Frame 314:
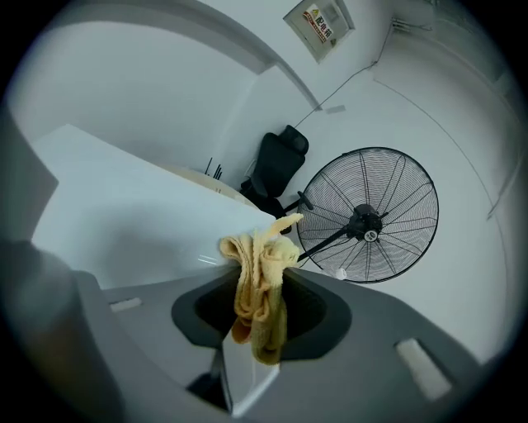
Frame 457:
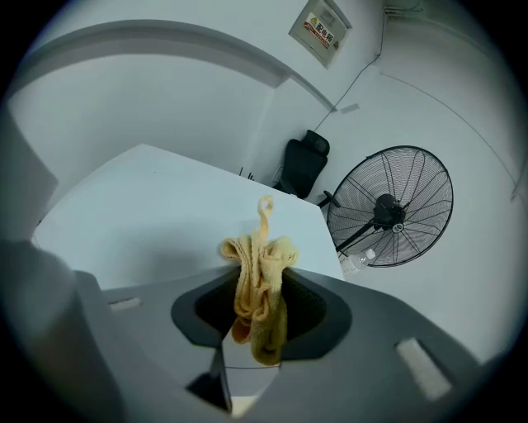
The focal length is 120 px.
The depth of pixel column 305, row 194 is 1.36 m.
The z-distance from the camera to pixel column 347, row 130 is 0.98 m.
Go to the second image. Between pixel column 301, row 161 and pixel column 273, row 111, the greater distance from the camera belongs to pixel column 301, row 161.
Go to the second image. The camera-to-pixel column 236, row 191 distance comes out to 0.20 m.
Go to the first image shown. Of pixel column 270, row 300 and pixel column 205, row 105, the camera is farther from pixel column 205, row 105.
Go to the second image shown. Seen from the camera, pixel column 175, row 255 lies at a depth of 0.10 m.
